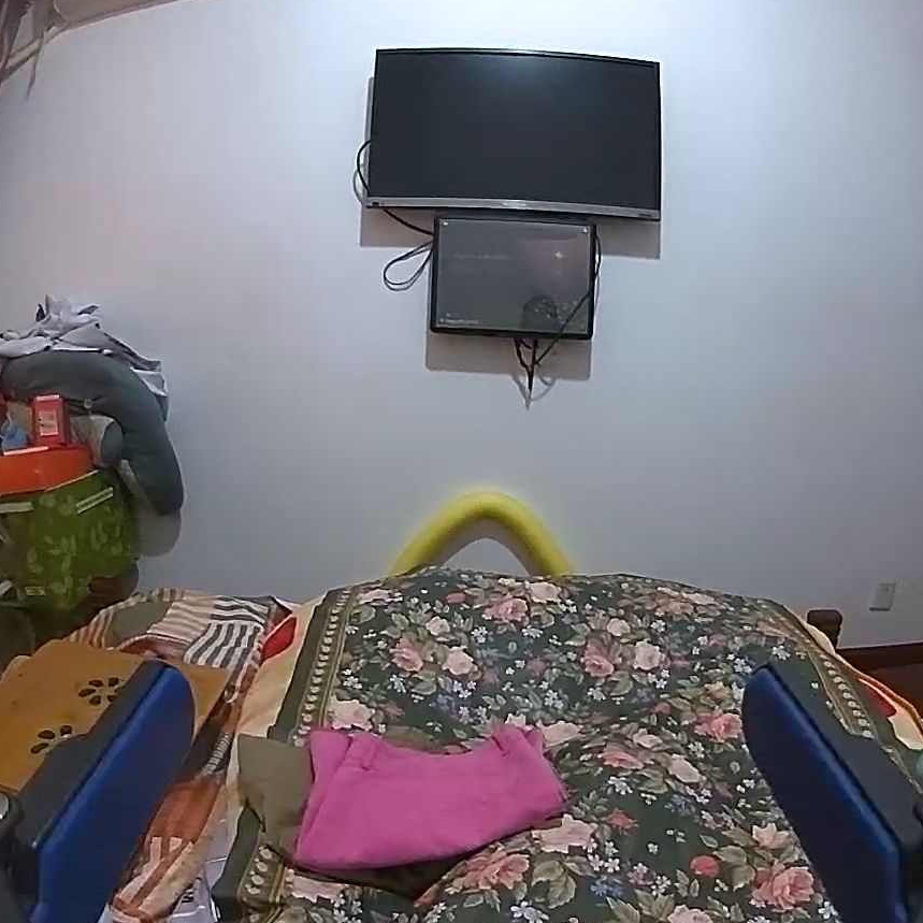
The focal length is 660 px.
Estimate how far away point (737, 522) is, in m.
1.741
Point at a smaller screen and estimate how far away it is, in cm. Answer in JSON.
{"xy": [513, 276], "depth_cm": 154.0}
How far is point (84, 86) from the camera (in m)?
1.507
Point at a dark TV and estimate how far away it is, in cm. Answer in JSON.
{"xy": [513, 132], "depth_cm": 146.7}
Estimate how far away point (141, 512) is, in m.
1.768
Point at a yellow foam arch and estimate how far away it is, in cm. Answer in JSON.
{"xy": [480, 523], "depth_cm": 173.7}
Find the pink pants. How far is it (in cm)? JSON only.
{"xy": [423, 798], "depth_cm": 57.7}
